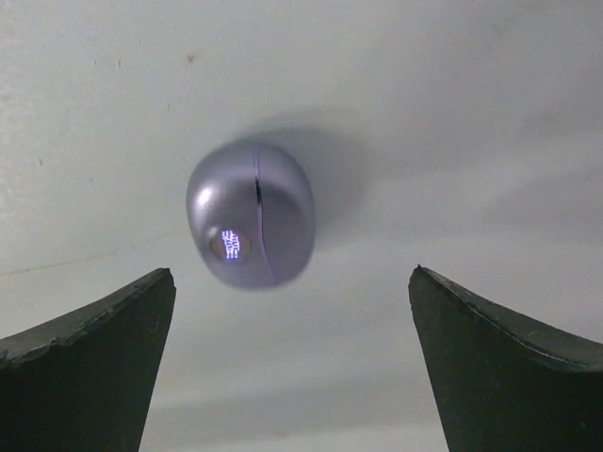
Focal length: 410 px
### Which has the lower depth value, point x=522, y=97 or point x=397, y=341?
Point x=522, y=97.

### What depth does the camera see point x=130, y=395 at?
107 millimetres.

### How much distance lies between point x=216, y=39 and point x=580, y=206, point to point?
167 millimetres.

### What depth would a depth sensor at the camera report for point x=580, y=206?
180 millimetres.

